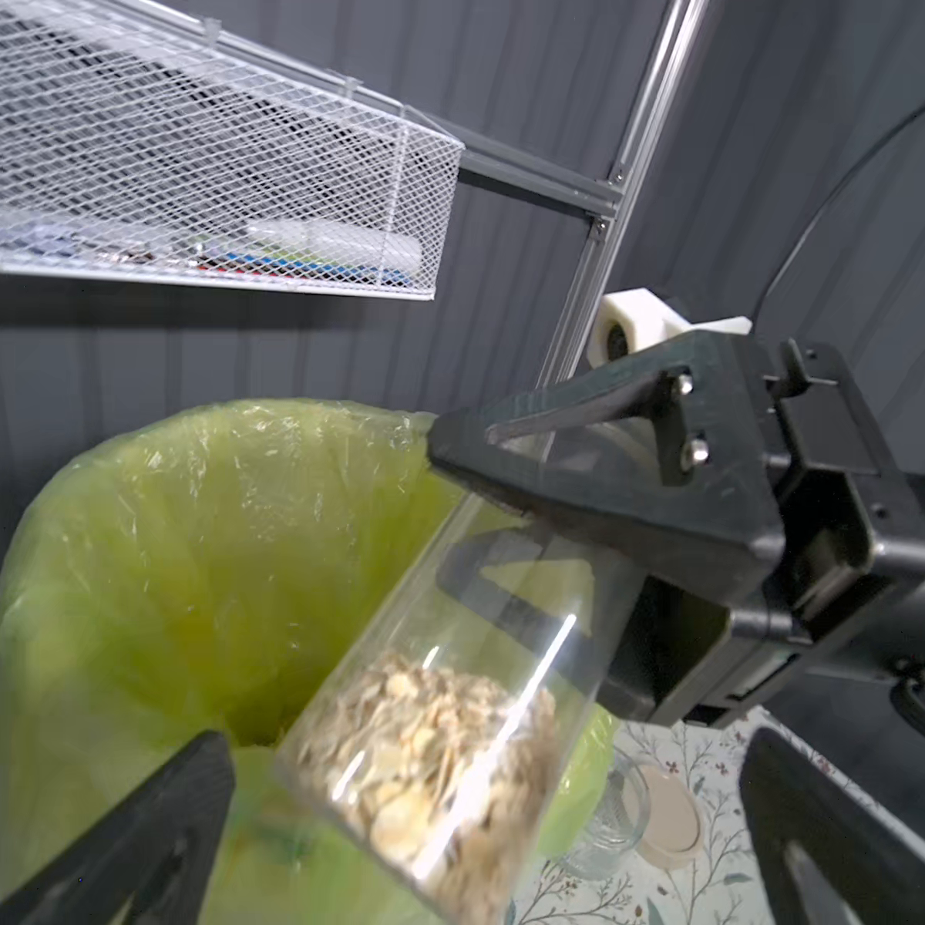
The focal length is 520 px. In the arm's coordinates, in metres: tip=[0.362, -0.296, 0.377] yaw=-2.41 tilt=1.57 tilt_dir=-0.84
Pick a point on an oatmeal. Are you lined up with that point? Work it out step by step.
Oatmeal: at (432, 760)
Going straight down, the gripper lands at: (484, 754)
Offset right in the picture ≈ -0.009 m
Offset up in the picture ≈ -0.003 m
Picture right, in the arm's axes = (cos(yaw), sin(yaw)) = (cos(-2.41), sin(-2.41)) = (-0.744, -0.668)
Picture up, in the arm's axes = (-sin(yaw), cos(yaw)) = (0.668, -0.744)
Move = offset right × picture right + offset up × picture up = -0.009 × (-0.744, -0.668) + (-0.003) × (0.668, -0.744) = (0.005, 0.008) m
Target = tip + move = (0.362, -0.296) + (0.005, 0.008) = (0.367, -0.288) m
Distance to move = √(0.005² + 0.008²) = 0.009 m
Lined up (within 0.02 m)? 0.009 < 0.02, so yes
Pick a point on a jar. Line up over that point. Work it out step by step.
Jar: at (448, 650)
Going straight down, the gripper lands at: (484, 754)
Offset right in the picture ≈ -0.009 m
Offset up in the picture ≈ 0.014 m
Picture right, in the arm's axes = (cos(yaw), sin(yaw)) = (cos(-2.41), sin(-2.41)) = (-0.744, -0.668)
Picture up, in the arm's axes = (-sin(yaw), cos(yaw)) = (0.668, -0.744)
Move = offset right × picture right + offset up × picture up = -0.009 × (-0.744, -0.668) + 0.014 × (0.668, -0.744) = (0.016, -0.004) m
Target = tip + move = (0.362, -0.296) + (0.016, -0.004) = (0.378, -0.300) m
Distance to move = √(0.016² + (-0.004)²) = 0.016 m
Already lined up (within 0.02 m)? 0.016 < 0.02, so yes
